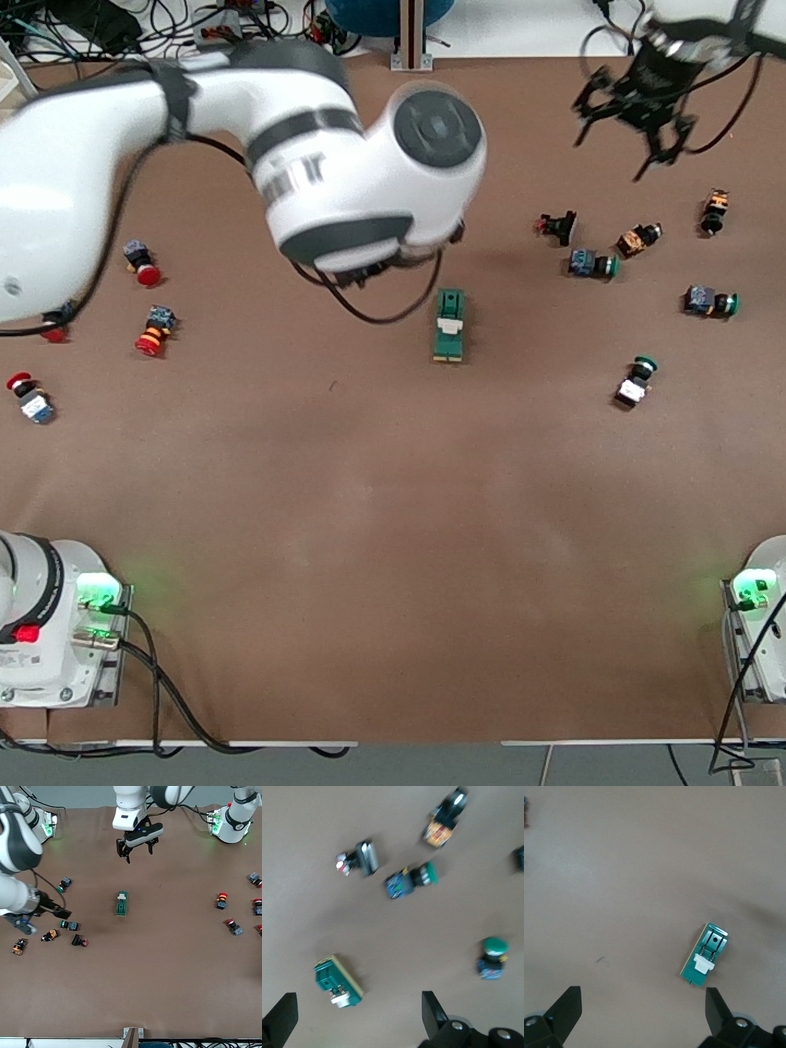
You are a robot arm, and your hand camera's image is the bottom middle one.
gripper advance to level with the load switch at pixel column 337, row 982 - 24.4 cm.
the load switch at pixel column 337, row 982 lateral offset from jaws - Left: 5.8 cm.
